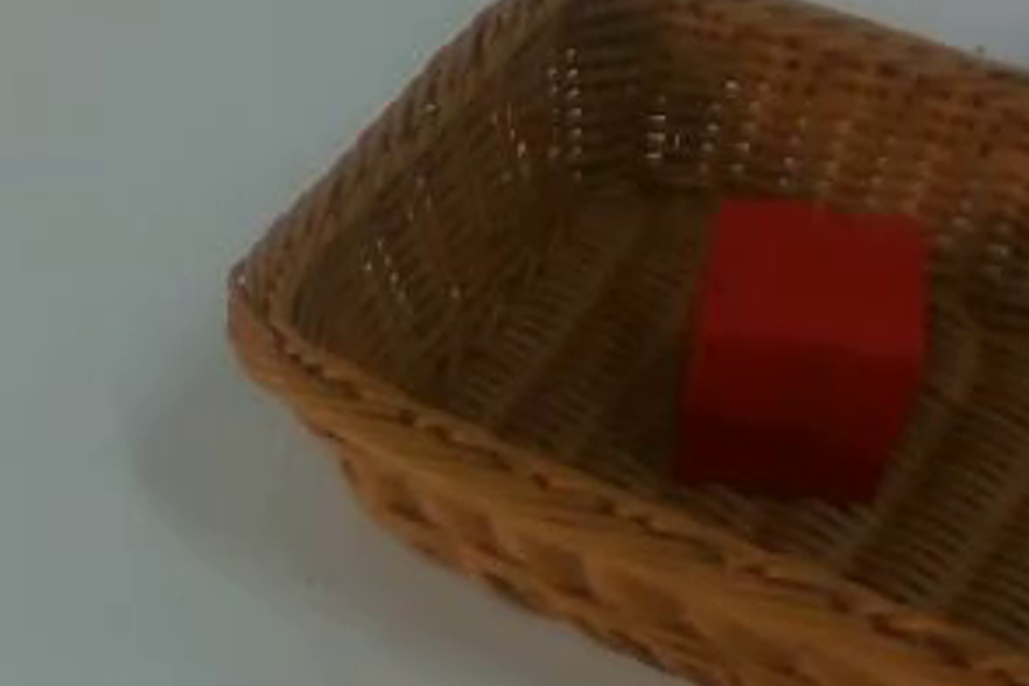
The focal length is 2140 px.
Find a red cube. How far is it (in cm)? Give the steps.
Pixel: (803, 376)
Endpoints: (786, 496), (828, 212)
Span in the image = sqrt((828 - 786)**2 + (496 - 212)**2) = 287 px
Real span ~ 6.7 cm
Distance from the camera = focal length * real span / span in the image = 2140 * 6.7 / 287 = 50.0 cm
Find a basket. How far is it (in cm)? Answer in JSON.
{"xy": [470, 306], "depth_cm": 55.9}
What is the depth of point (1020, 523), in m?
0.52
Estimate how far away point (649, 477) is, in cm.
52.9
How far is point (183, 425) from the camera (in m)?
0.56
